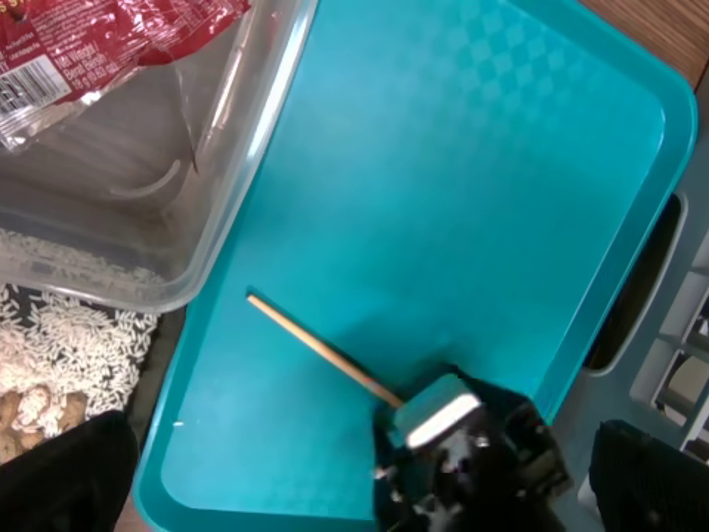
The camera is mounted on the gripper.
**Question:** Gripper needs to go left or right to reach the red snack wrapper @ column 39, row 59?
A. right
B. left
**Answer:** B.

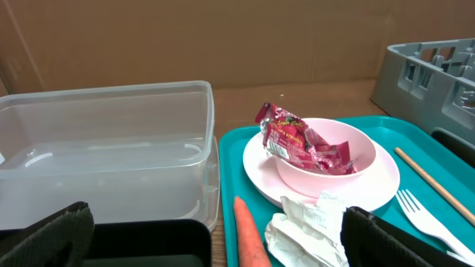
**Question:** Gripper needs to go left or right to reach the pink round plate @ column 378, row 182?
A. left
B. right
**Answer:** B.

